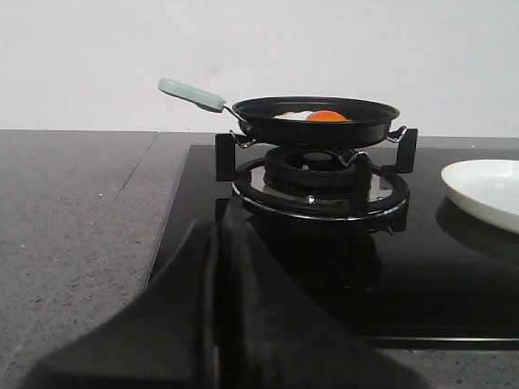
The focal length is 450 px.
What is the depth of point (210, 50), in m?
0.703
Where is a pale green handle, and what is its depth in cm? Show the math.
Location: (208, 101)
Endpoints: (158, 83), (223, 107)
Span in pixels = sqrt((223 - 158)^2 + (107 - 83)^2) = 69 px
Actual span ≈ 6.2 cm
Distance from the camera = focal length * actual span / span in pixels = 450 * 6.2 / 69 = 40.4 cm
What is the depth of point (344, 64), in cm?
71.2
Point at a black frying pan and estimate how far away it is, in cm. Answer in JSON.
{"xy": [366, 128], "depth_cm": 38.6}
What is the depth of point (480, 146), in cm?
67.9
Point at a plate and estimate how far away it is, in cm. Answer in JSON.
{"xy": [483, 186], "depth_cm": 48.0}
